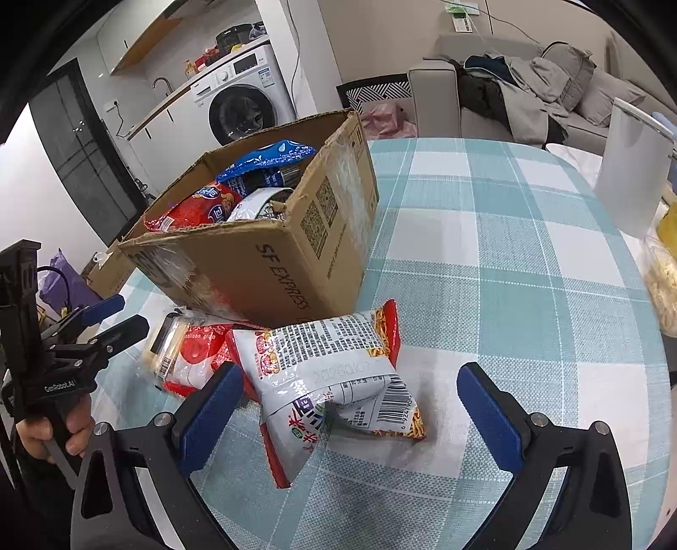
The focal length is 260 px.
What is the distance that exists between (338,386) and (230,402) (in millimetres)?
49

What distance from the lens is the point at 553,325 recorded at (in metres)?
0.163

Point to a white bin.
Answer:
(630, 169)

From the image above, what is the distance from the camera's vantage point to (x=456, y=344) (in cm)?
17.9

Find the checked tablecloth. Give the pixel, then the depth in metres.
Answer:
(499, 262), 0.213 metres

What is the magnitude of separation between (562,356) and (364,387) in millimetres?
159

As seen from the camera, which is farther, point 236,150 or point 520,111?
point 520,111

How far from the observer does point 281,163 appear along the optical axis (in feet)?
0.552

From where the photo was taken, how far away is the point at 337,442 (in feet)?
0.509

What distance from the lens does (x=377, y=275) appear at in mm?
238

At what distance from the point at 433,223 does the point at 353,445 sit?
0.745ft

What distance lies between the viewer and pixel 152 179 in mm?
2117

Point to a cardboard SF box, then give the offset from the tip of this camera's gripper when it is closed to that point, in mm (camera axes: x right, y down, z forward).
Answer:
(271,262), offset (-44, -52, 6)

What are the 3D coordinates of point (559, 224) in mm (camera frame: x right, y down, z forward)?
(244, -79, 223)

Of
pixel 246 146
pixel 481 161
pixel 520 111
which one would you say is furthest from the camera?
pixel 520 111

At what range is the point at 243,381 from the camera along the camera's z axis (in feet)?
0.359

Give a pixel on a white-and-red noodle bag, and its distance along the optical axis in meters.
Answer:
(334,376), 0.118 meters

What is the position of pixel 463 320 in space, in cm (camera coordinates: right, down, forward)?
(8.9, 2.2, 19.0)

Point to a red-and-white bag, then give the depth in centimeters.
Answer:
(196, 355), 19.2 centimeters

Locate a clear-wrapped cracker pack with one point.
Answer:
(163, 351)

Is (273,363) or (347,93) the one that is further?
(347,93)

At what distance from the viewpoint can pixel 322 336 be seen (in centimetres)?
13.6

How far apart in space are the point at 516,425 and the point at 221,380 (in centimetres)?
10.8
